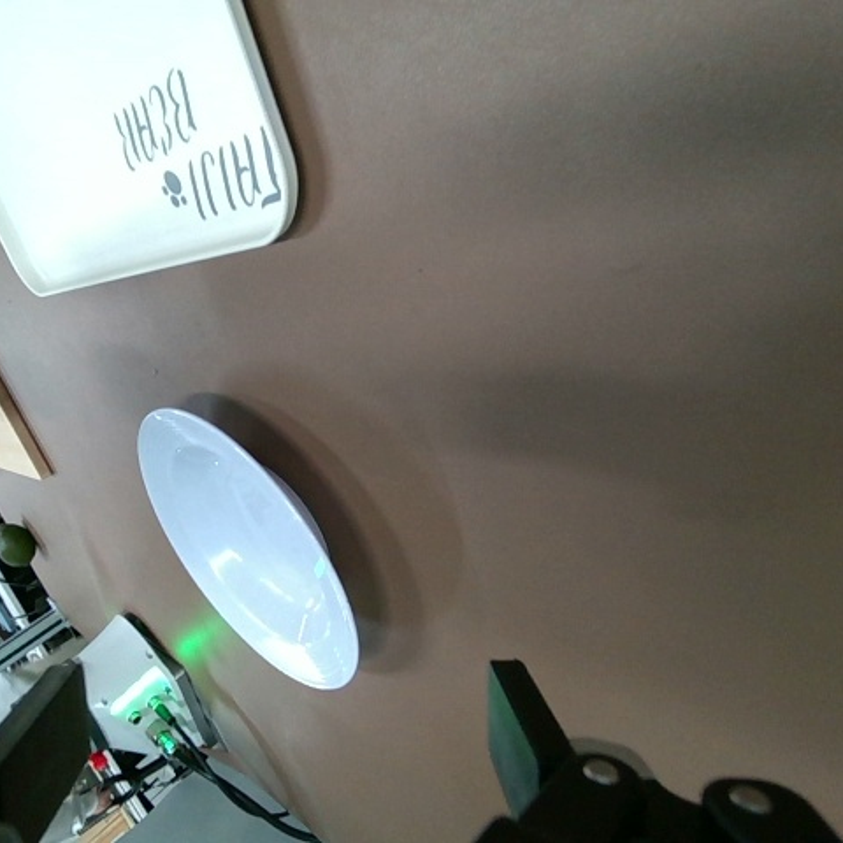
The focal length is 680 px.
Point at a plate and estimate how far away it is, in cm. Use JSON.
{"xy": [243, 534], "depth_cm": 49.3}
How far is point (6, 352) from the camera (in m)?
0.766
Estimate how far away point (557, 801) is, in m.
0.097
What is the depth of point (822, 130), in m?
0.158
